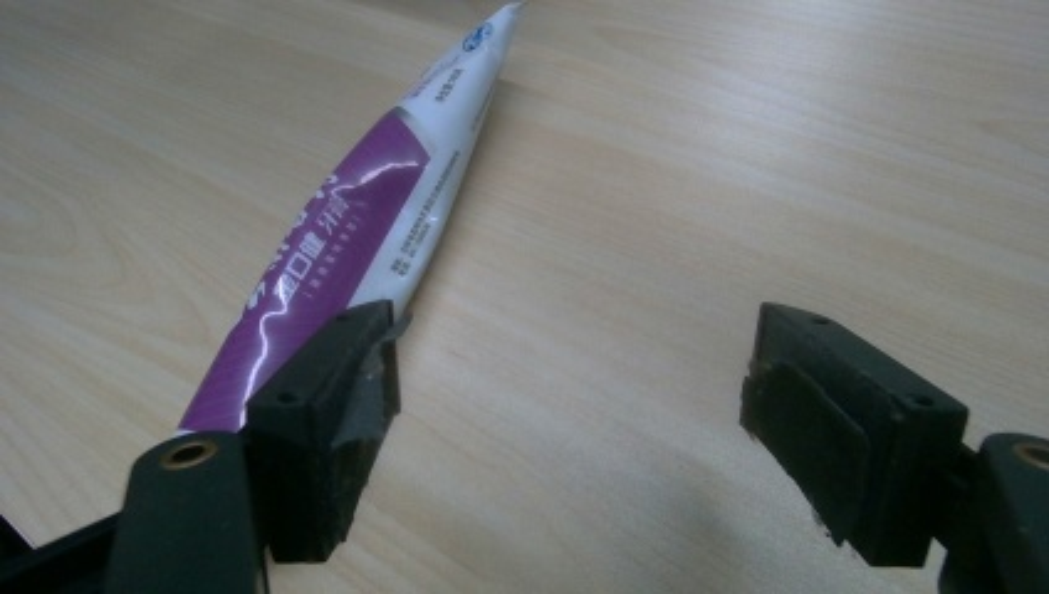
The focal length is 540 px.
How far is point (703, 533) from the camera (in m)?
0.123
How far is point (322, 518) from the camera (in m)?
0.067
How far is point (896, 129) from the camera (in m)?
0.186
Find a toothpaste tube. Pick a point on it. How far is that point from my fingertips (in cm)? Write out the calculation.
Where the fingertips would meet: pixel (566, 328), depth ≈ 11.2 cm
Toothpaste tube: pixel (355, 253), depth ≈ 14.5 cm
Forward = object depth − fingertip depth = 14.5 − 11.2 = 3.3 cm
Right of the fingertips ≈ -5.4 cm
Down from the fingertips ≈ -1.8 cm
Straight-line distance = √(forward² + right² + down²) = √(3.3² + (-5.4)² + (-1.8)²) = 6.6 cm
